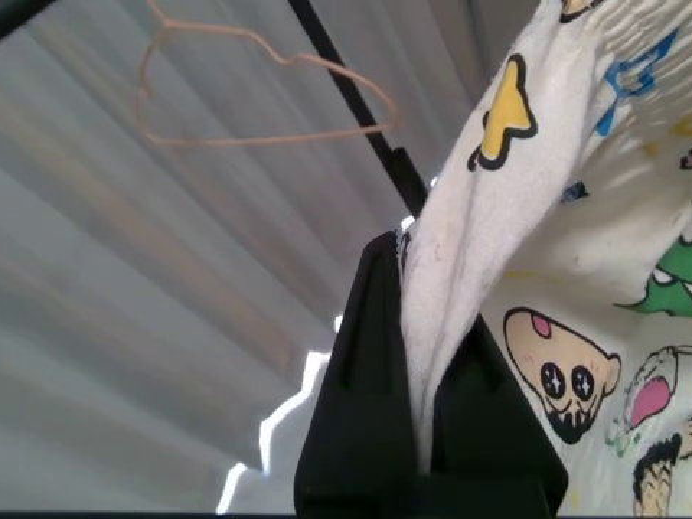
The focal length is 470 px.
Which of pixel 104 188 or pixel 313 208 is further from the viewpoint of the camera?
pixel 313 208

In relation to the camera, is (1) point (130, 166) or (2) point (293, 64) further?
(2) point (293, 64)

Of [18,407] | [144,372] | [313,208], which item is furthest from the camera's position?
[313,208]

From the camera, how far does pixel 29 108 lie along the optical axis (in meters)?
0.80

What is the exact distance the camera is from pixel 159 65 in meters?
0.94

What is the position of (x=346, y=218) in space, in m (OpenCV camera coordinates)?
(0.004, -0.119, 1.362)

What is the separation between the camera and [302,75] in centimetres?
117.4

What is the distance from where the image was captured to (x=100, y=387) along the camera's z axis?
96.7 centimetres

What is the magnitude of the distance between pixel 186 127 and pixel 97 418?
0.63 m

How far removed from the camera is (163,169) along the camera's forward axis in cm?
98.1

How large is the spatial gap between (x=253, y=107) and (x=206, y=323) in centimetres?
51.7

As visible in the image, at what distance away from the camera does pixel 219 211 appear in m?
1.08

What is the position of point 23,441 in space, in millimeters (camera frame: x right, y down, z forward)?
(-606, 344, 892)

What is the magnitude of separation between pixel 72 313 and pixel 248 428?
1.800 feet

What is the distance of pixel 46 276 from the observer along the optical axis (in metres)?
0.87

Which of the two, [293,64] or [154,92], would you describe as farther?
[293,64]

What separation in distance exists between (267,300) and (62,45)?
2.244ft

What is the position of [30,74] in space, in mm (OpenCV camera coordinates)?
(-527, -311, 795)

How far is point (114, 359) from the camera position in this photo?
98.0 centimetres

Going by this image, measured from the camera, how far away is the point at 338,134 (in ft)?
4.23

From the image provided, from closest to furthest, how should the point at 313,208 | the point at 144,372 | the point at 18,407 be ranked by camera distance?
the point at 18,407 < the point at 144,372 < the point at 313,208

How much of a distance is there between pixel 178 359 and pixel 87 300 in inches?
9.63

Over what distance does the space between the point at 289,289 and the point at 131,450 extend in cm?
51.5
